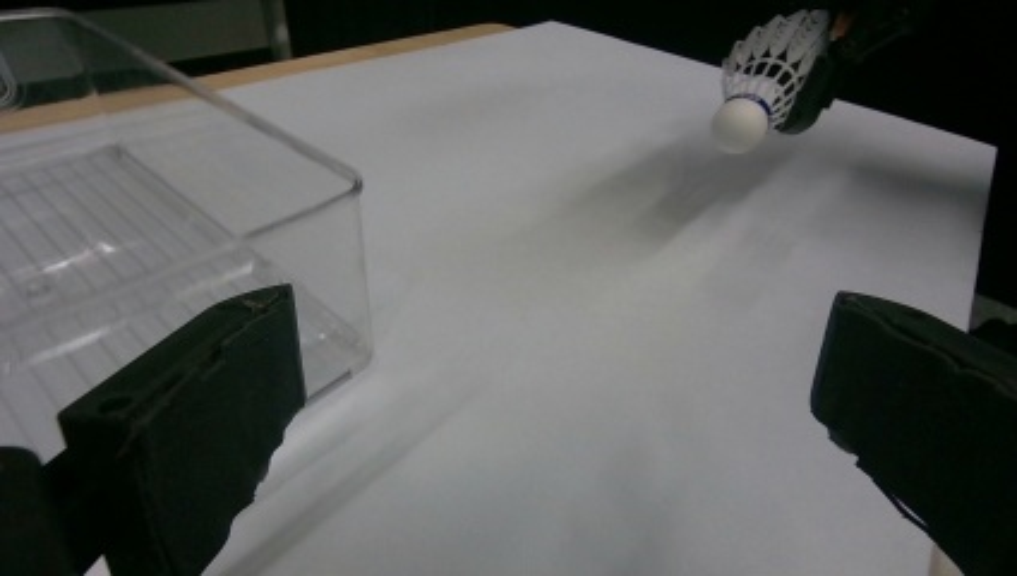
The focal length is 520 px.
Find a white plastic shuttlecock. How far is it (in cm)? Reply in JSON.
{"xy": [768, 66], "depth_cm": 26.1}
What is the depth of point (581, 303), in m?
0.246
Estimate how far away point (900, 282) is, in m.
0.287
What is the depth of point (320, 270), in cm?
15.9
